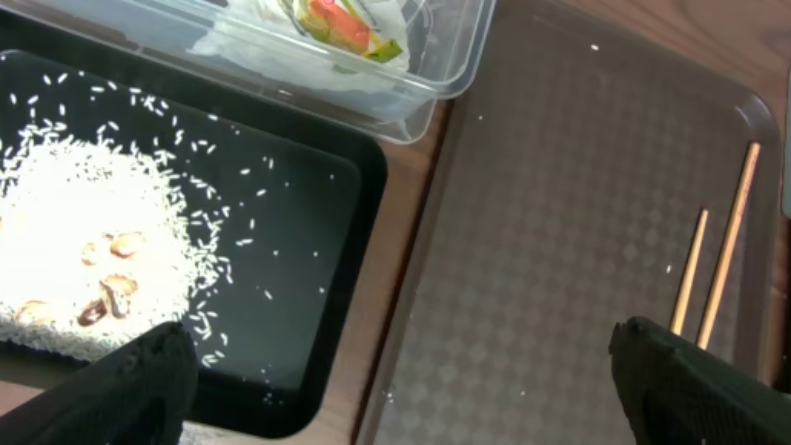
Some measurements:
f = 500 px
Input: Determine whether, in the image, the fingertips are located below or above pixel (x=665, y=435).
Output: above
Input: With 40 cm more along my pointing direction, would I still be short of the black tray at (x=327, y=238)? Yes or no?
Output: no
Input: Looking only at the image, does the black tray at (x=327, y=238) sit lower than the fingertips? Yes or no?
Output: no
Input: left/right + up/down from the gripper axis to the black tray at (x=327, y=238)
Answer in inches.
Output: left by 1.9 in / down by 4.8 in
